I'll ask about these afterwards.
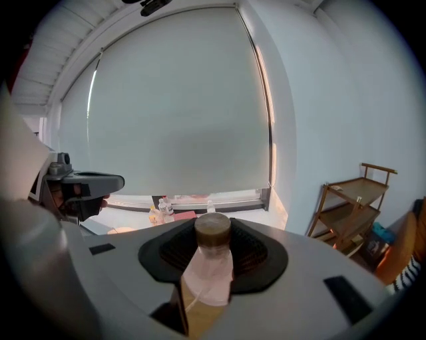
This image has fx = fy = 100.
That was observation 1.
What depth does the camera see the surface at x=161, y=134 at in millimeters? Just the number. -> 602
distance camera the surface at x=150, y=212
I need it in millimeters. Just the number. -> 614
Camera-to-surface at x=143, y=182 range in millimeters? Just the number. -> 683
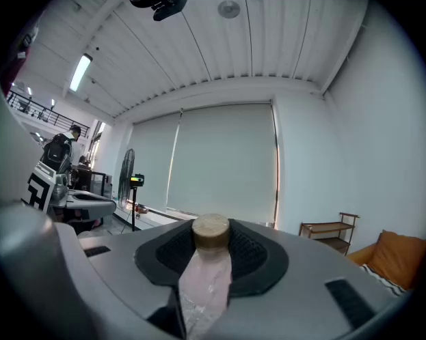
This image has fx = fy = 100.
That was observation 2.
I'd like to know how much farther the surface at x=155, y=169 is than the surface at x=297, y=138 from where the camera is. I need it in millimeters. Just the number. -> 800
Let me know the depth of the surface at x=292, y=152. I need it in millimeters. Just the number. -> 1127
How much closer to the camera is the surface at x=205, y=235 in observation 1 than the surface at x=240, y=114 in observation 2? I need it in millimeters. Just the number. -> 1526
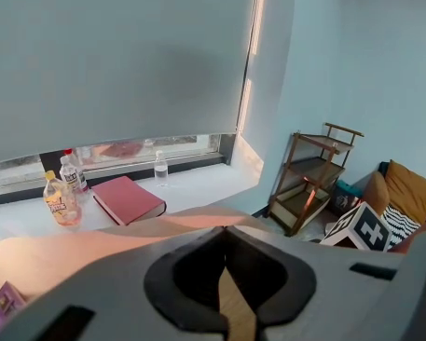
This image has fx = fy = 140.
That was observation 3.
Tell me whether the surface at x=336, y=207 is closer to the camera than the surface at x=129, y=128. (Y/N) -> N
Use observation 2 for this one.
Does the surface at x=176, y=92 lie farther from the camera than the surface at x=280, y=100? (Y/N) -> Y
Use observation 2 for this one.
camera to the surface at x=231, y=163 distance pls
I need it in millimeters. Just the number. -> 1534
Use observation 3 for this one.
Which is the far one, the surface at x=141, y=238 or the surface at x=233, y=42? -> surface at x=233, y=42
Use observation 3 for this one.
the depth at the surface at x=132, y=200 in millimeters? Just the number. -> 485
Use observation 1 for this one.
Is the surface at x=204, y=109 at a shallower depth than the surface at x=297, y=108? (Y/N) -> N
